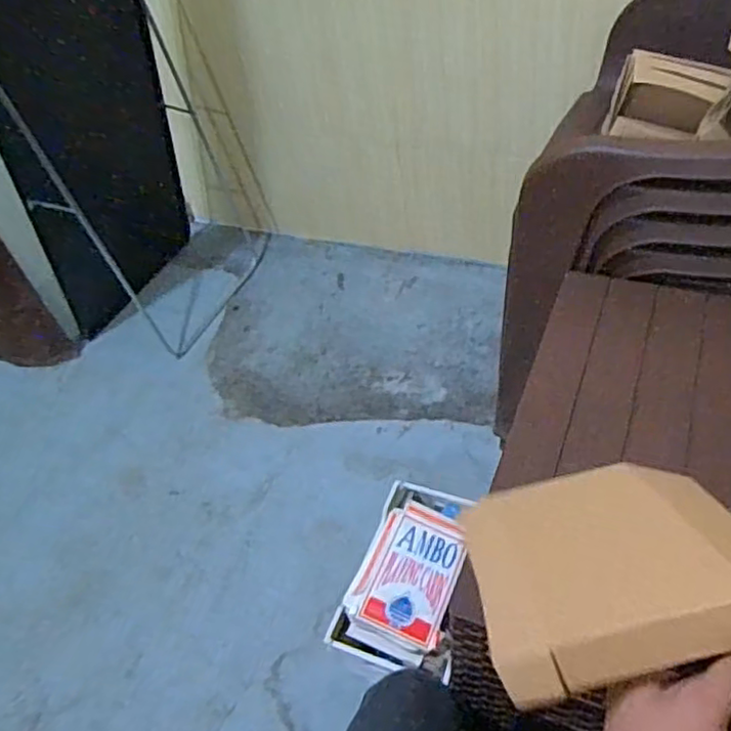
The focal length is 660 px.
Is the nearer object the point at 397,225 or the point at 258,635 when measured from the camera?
the point at 258,635

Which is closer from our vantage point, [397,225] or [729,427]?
[729,427]

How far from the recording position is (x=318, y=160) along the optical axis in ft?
6.056

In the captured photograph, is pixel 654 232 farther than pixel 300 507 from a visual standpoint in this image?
No

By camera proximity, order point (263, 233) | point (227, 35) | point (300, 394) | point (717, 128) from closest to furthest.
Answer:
point (717, 128) < point (300, 394) < point (227, 35) < point (263, 233)

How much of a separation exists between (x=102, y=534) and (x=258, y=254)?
35.54 inches

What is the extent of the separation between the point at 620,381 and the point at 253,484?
88.2cm

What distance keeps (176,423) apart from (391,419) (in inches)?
18.53

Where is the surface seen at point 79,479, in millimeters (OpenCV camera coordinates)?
(-570, 223, 1402)

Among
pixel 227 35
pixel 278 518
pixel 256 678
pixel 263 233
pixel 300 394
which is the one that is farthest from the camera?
pixel 263 233

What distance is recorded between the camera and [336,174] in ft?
6.027

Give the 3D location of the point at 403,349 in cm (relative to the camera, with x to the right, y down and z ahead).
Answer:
(9.4, -4.2, 155.6)

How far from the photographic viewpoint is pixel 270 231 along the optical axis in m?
1.962

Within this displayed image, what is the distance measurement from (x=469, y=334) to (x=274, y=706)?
2.832 feet

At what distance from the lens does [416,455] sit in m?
1.372

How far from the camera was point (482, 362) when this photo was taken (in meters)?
1.499

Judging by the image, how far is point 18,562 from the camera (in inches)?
51.86

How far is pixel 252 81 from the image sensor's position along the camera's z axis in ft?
5.741

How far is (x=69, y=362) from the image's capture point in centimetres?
163.1

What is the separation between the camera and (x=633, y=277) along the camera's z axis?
2.558 ft

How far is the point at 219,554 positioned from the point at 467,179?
3.373 feet

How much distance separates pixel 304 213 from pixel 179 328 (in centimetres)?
50.7

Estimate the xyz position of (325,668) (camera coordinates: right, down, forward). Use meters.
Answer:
(-0.062, 0.487, 1.120)
